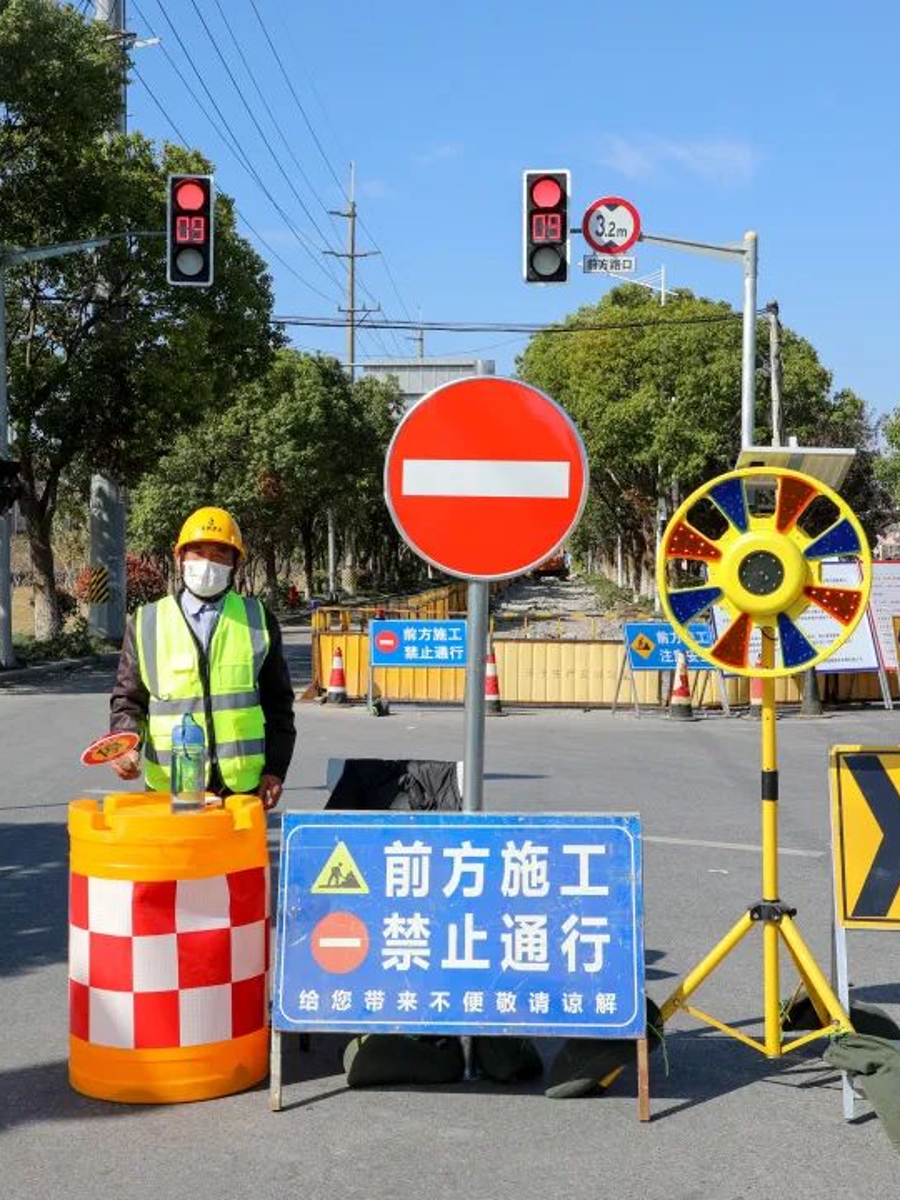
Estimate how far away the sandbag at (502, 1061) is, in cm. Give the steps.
Edge pixels: (469, 1061), (542, 1061)
True size ≈ 24.2 cm
Apparent size = 542 − 469 = 73 px
Focal length ≈ 1590 px
Distance from the camera = focal length × true size ÷ apparent size = 1590 × 24.2 ÷ 73 = 527.1 cm
